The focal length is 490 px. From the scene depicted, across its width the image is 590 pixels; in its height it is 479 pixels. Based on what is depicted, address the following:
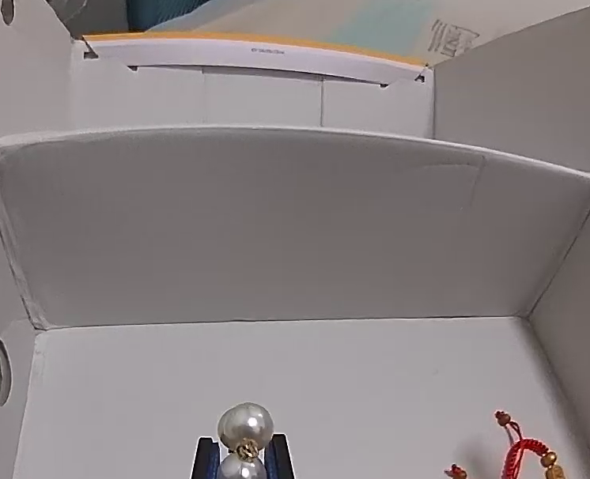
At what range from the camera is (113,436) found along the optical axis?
0.21m

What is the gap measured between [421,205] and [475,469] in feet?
0.46

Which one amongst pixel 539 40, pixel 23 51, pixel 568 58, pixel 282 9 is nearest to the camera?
pixel 23 51

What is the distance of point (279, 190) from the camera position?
225 mm

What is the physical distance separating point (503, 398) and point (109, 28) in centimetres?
83.3

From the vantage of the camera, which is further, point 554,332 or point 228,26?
point 228,26

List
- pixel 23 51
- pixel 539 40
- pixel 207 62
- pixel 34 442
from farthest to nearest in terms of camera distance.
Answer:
pixel 207 62 > pixel 539 40 > pixel 23 51 > pixel 34 442

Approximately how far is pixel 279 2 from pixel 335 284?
779 millimetres

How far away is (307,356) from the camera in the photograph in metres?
0.26

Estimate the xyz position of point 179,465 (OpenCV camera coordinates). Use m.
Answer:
(-0.053, 0.103, 0.202)

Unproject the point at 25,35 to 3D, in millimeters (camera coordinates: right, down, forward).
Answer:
(-156, -135, 247)

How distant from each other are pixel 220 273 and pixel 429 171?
0.12 metres

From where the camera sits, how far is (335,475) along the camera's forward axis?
210mm

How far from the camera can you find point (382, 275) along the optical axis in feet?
0.89

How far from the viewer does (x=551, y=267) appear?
290mm

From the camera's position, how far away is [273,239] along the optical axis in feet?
0.79

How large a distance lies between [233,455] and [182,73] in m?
0.38

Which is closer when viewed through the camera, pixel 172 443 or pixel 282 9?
pixel 172 443

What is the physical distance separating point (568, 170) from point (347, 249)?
0.454 ft

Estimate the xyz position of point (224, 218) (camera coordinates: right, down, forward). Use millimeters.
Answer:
(-33, -10, 228)

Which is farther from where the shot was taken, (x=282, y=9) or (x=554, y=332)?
(x=282, y=9)

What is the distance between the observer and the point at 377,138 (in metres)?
0.22

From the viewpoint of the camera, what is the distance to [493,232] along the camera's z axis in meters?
0.26
